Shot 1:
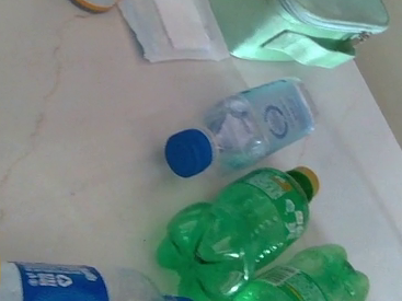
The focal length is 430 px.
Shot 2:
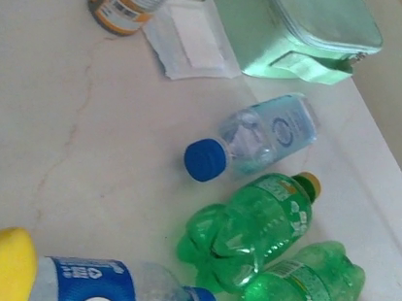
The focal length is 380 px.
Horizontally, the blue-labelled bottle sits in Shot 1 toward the right.
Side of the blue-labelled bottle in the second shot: right.
